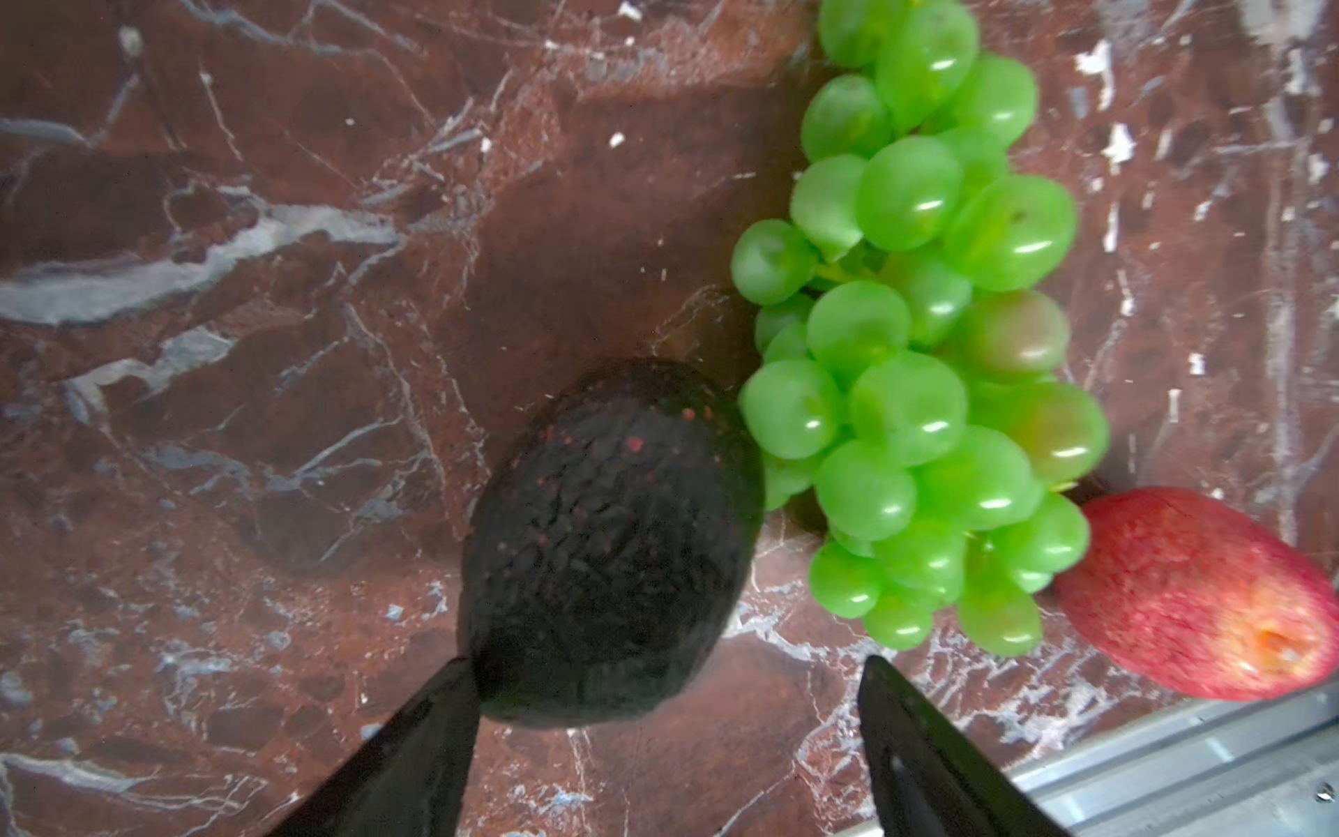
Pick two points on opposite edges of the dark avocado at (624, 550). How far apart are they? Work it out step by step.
Physical size ≈ 5.2 cm
Edge pixels: (474, 512), (744, 580)
Size in the image = √((744 − 474)² + (580 − 512)²) = 278 px
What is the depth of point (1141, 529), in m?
0.144
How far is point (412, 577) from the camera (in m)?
0.131
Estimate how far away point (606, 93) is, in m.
0.113
